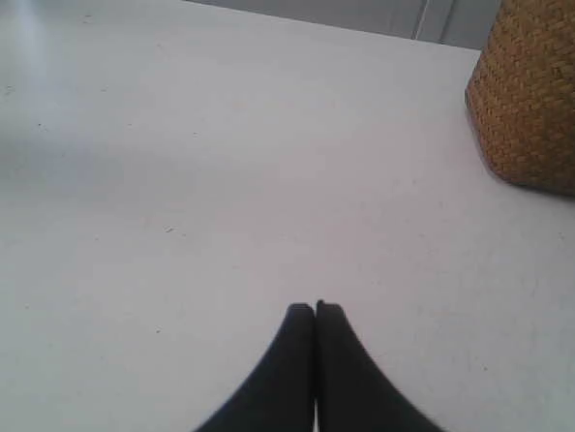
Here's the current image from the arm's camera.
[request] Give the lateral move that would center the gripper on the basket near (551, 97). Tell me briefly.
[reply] From here, 7.6 inches to the right.
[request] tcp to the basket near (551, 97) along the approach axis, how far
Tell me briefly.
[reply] Something like 11.5 inches.
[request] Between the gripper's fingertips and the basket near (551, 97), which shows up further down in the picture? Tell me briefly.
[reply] The gripper's fingertips are further down in the picture.
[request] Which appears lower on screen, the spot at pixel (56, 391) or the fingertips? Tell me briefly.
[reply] The spot at pixel (56, 391) is lower in the picture.
